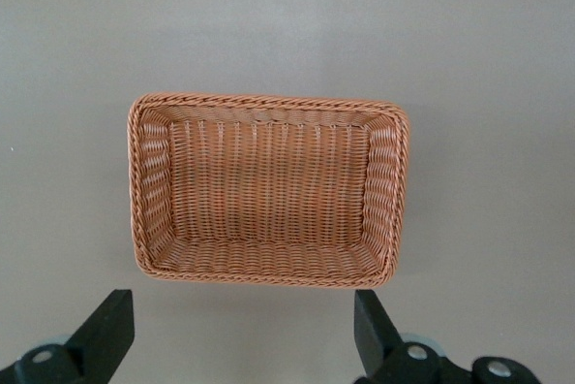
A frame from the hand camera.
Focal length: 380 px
Does the brown basket at pixel column 266, row 101 lie closer than 20 centimetres to the tips of the claw? Answer yes or no.
no
